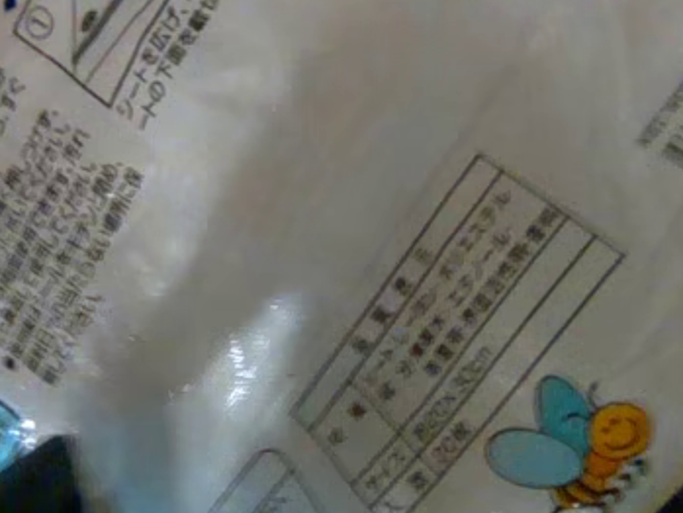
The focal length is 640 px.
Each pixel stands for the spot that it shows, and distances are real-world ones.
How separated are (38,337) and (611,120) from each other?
82mm

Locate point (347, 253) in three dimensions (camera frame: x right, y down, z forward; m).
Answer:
(0.001, 0.000, 0.079)

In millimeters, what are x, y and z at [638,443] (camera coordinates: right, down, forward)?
(34, 21, 72)

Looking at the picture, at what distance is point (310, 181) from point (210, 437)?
0.038m

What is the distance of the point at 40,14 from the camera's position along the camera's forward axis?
8.5 centimetres

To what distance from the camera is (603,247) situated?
72 mm

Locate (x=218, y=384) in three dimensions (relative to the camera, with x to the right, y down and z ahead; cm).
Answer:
(-1.7, 1.7, 8.6)

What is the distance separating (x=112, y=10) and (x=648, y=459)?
0.280 feet

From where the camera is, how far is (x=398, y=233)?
77 millimetres

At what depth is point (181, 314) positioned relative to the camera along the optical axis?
3.38 inches

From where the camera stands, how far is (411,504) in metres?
0.079

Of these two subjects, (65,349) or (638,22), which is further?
(65,349)

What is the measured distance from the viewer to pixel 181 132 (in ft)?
0.267

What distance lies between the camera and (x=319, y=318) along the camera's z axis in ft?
0.265

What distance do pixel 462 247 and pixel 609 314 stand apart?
0.018 m

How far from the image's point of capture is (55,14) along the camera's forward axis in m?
0.084

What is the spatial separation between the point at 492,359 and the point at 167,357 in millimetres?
43

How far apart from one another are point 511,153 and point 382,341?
0.090 ft

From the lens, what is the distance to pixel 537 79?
72mm
